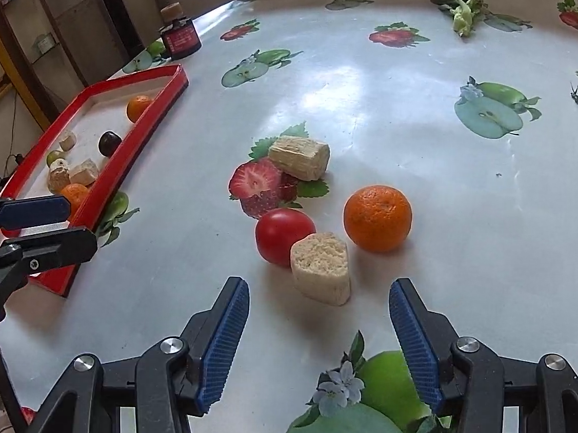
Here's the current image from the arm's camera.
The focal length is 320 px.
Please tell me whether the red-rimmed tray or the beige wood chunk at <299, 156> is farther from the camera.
The red-rimmed tray is more distant.

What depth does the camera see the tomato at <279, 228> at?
Maybe 6.3 inches.

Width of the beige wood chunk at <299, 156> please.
Probably around 1.0 inches.

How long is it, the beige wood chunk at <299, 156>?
1.6 inches, roughly.

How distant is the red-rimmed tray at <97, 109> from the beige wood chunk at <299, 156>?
Roughly 15.0 inches in a straight line.

